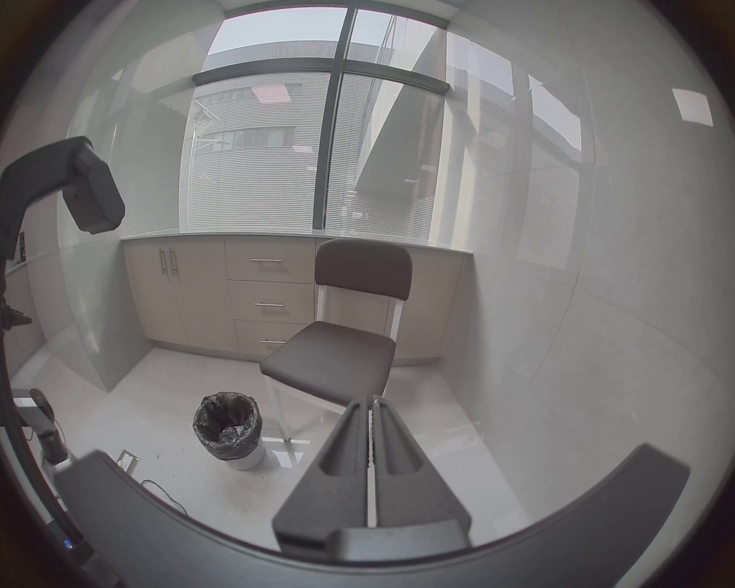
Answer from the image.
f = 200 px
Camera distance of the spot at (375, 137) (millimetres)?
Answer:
The spot at (375, 137) sits about 1114 mm away.
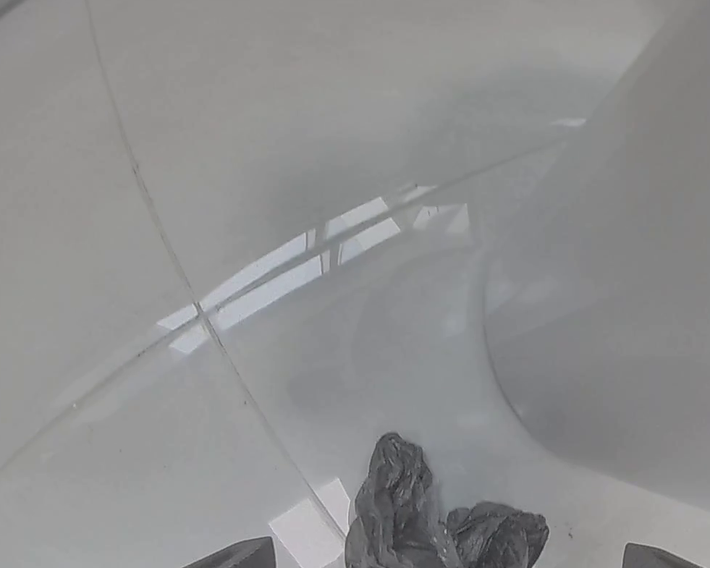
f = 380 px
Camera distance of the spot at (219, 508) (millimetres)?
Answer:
The spot at (219, 508) sits about 168 mm away.
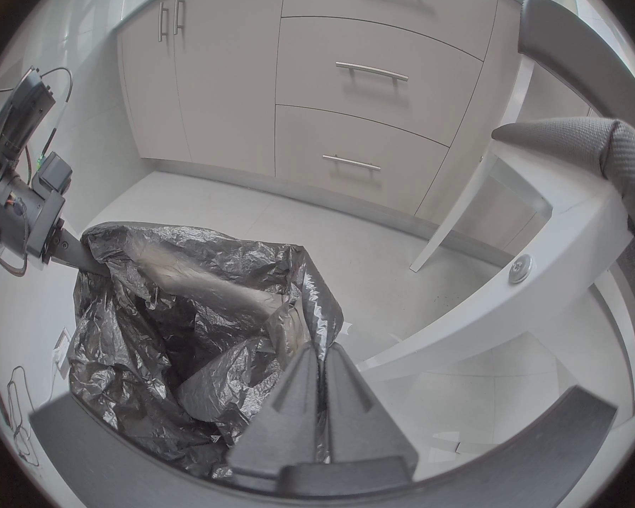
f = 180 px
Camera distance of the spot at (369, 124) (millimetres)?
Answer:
The spot at (369, 124) sits about 369 mm away.
